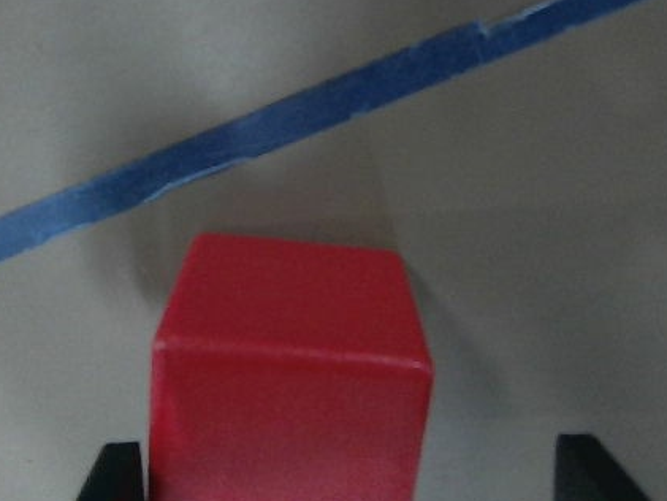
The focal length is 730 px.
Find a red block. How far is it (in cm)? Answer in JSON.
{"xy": [292, 363], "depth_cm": 12.8}
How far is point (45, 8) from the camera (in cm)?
15.5
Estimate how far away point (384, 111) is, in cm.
16.0
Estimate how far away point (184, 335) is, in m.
0.128
